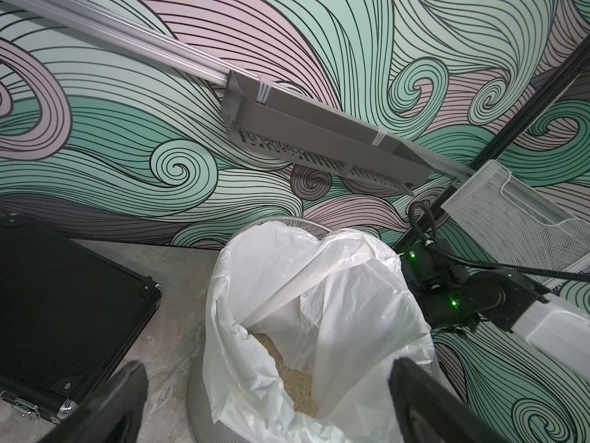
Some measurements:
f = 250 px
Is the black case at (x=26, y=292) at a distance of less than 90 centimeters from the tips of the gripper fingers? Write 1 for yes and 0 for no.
1
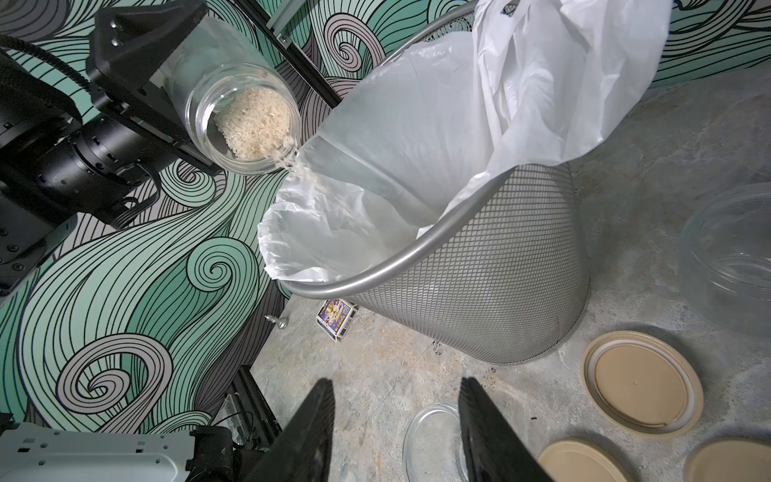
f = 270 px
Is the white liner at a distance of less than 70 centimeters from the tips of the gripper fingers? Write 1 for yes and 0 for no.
1
